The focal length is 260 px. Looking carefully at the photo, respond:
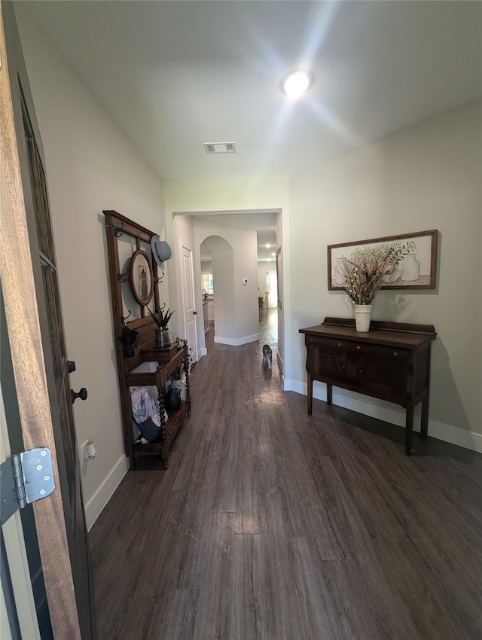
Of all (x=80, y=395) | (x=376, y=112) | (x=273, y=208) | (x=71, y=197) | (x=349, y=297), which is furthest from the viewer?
(x=273, y=208)

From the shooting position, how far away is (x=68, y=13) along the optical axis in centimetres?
122

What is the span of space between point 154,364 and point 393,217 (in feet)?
8.67

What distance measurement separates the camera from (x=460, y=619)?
1.08 meters

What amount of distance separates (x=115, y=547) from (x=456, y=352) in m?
2.76

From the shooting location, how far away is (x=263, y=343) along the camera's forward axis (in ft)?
19.7

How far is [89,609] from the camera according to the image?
808 millimetres

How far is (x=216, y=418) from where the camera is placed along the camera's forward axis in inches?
109

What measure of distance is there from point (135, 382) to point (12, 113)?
68.6 inches

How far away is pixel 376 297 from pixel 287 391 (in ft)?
5.24

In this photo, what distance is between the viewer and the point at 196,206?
10.3ft

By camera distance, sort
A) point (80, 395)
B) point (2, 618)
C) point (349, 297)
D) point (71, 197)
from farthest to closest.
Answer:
point (349, 297)
point (71, 197)
point (80, 395)
point (2, 618)

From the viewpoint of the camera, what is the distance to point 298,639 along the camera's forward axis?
1.03 m

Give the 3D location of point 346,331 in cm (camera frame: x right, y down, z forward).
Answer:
(101, 11, 251)

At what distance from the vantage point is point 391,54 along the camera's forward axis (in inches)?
59.1

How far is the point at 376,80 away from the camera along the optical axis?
66.4 inches

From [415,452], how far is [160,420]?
2085 mm

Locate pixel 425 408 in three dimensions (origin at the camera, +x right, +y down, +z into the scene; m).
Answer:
(1.61, 0.77, 2.28)

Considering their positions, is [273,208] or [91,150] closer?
[91,150]

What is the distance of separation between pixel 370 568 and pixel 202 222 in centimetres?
516

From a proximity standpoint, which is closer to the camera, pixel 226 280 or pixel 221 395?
pixel 221 395

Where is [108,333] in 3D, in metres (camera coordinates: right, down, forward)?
(-0.92, 0.09, 1.81)
